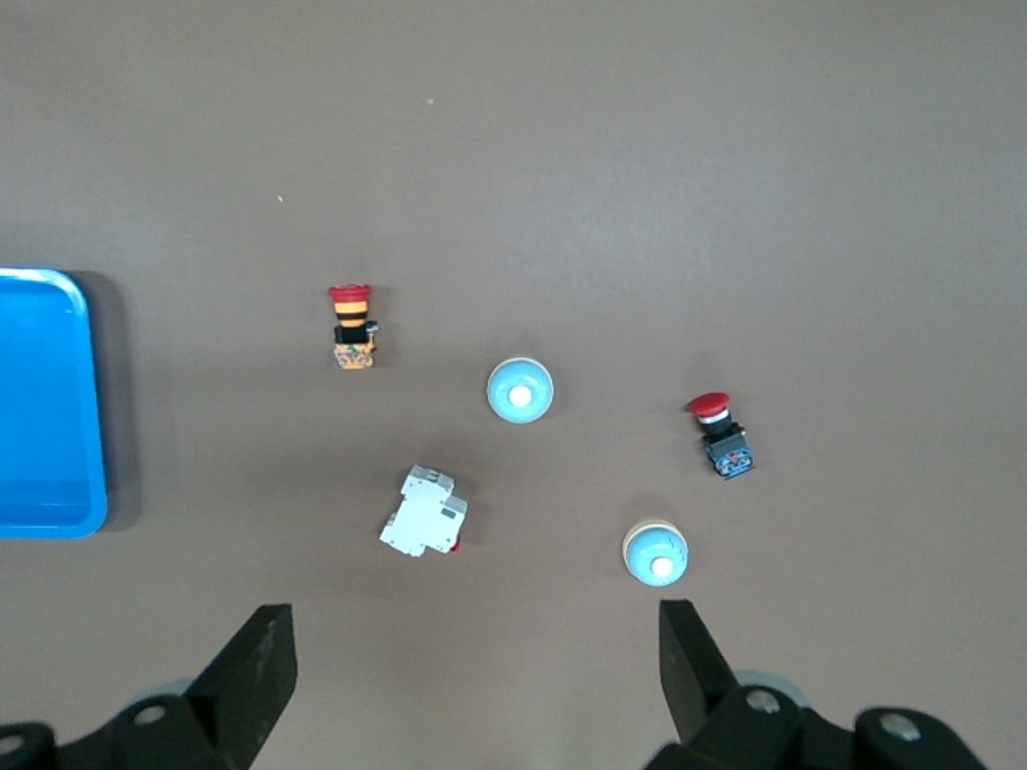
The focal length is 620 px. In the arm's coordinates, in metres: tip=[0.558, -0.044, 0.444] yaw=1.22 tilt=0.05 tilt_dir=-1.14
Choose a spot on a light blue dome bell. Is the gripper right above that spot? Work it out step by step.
Light blue dome bell: at (519, 384)
Spot straight below the gripper: (517, 382)
Error right in the image ≈ 0.001 m
Error up in the image ≈ -0.001 m
Image right, in the arm's axes = (cos(yaw), sin(yaw)) = (cos(1.22), sin(1.22)) = (0.344, 0.939)
Image up, in the arm's axes = (-sin(yaw), cos(yaw)) = (-0.939, 0.344)
Move = error right × image right + error up × image up = 0.001 × (0.344, 0.939) + (-0.001) × (-0.939, 0.344) = (0.001, 0.001) m
New position = tip + move = (0.558, -0.044) + (0.001, 0.001) = (0.559, -0.043) m
Distance to move = √(0.001² + 0.001²) = 0.001 m
Lined up (within 0.02 m)? 0.001 < 0.02, so yes
